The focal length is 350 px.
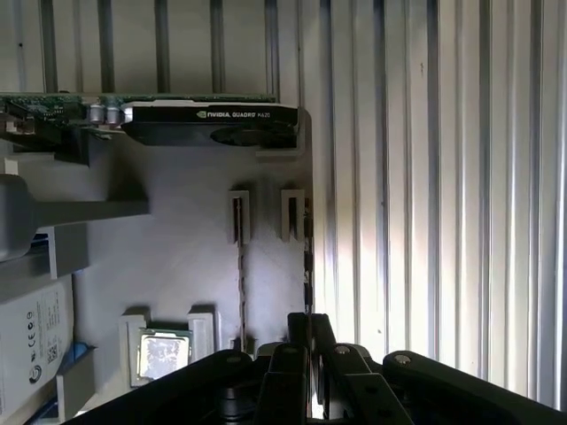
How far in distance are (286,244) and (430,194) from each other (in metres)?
0.114

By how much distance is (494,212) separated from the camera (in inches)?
10.48

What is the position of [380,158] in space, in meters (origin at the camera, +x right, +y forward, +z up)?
(0.071, 0.258, 0.043)

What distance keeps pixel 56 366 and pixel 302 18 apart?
28.9 centimetres

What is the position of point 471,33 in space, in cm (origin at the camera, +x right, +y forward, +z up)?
(13.8, 25.6, 13.5)

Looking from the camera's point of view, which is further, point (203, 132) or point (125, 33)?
point (125, 33)

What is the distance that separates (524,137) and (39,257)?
347 mm

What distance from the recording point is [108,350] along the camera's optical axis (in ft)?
0.827

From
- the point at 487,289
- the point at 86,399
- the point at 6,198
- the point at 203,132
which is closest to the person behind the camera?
the point at 6,198

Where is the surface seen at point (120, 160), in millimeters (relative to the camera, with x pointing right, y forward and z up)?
(-114, 242, 39)

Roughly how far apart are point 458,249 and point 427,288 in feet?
0.125

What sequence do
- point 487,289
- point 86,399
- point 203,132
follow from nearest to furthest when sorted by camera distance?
1. point 203,132
2. point 86,399
3. point 487,289

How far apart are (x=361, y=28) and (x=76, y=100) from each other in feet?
0.637

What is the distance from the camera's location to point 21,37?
24.0 centimetres

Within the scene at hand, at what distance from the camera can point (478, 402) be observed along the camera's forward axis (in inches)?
3.38

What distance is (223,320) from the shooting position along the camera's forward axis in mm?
255

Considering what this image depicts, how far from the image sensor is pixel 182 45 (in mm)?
246

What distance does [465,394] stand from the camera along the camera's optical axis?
8.9cm

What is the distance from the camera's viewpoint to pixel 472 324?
0.892 ft

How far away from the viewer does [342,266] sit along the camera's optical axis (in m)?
0.262

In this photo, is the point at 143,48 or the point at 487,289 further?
the point at 487,289

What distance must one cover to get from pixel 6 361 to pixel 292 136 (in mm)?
200

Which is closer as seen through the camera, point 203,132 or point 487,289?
point 203,132
